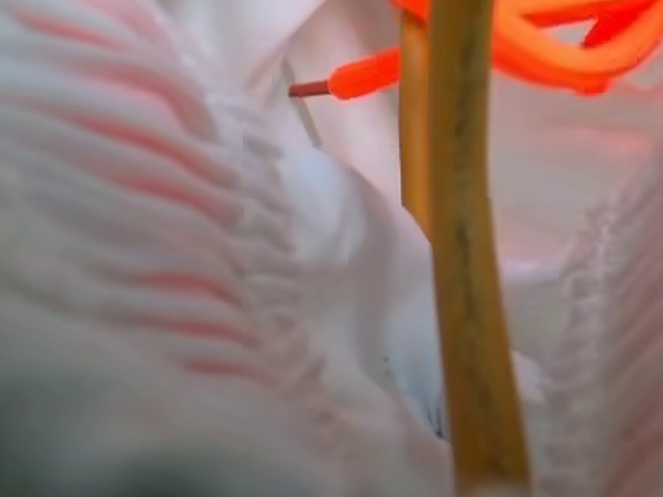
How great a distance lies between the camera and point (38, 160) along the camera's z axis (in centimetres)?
8.4

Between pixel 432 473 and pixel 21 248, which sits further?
pixel 432 473

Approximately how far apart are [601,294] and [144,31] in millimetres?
88

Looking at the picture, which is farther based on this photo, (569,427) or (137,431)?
(569,427)

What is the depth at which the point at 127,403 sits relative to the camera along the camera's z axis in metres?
0.065

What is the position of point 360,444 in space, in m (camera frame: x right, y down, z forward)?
(0.005, 0.033, 0.106)

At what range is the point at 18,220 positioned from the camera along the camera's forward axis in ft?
0.252

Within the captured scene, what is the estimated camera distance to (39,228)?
0.257 ft

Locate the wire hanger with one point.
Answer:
(473, 212)

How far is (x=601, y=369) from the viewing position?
99 millimetres

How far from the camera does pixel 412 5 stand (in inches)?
4.19

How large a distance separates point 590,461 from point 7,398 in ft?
0.244

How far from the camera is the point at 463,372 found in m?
0.079

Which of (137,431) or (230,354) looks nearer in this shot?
(137,431)

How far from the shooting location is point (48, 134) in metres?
0.087

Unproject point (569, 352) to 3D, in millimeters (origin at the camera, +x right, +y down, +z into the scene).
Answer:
(39, 17, 105)

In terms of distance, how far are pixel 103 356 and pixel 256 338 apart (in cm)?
4.0
